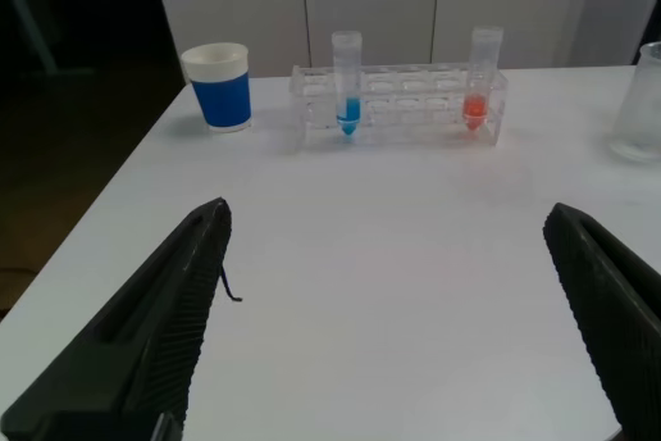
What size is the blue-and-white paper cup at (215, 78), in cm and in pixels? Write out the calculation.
True span ≈ 10.7 cm
Edges: (214, 44), (218, 131)
Span in pixels = √((218 − 214)² + (131 − 44)²) = 87 px
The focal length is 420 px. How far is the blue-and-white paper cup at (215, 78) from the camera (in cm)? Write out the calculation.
Depth = focal length × true span ÷ span in pixels = 420 × 10.7 ÷ 87 = 51.7 cm
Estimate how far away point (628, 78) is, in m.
0.62
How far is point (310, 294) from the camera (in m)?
0.32
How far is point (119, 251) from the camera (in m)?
0.36
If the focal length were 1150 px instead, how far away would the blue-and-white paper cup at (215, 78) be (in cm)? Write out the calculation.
Depth = focal length × true span ÷ span in pixels = 1150 × 10.7 ÷ 87 = 141.4 cm
